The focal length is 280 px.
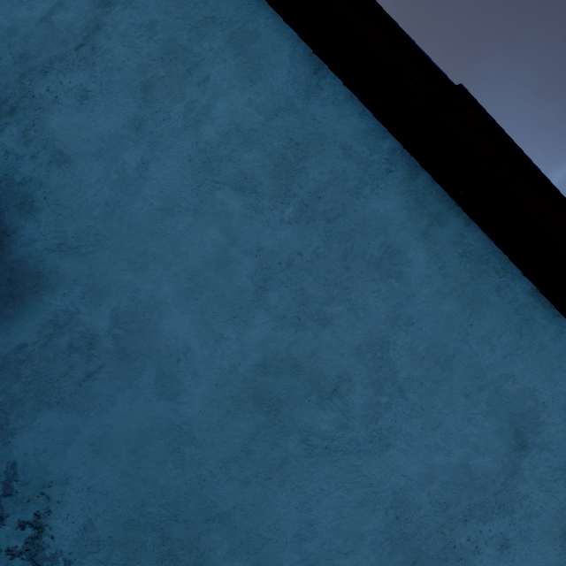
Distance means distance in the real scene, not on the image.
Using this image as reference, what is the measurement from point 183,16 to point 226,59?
26 cm

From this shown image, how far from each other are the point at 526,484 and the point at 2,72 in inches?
107

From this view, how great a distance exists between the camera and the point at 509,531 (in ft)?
3.76

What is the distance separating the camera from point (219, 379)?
3.74 ft

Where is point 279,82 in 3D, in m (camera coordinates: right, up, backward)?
(-0.01, 0.83, -1.18)

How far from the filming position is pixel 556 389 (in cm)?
117

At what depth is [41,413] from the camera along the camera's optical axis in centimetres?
112

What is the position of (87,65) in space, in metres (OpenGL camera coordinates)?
(-0.80, 0.90, -1.16)

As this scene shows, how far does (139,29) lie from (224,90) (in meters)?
0.43

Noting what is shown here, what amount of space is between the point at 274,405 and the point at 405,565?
32.5 inches

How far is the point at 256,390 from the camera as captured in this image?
1143 millimetres

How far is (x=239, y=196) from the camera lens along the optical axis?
1.16m

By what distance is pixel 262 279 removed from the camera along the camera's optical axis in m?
1.15

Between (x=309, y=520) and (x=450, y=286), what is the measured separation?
1107 mm

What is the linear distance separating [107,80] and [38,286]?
0.89 metres

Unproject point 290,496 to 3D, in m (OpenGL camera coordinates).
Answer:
(0.03, -0.86, -1.13)

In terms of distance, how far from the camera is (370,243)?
45.9 inches

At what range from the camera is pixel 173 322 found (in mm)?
1144
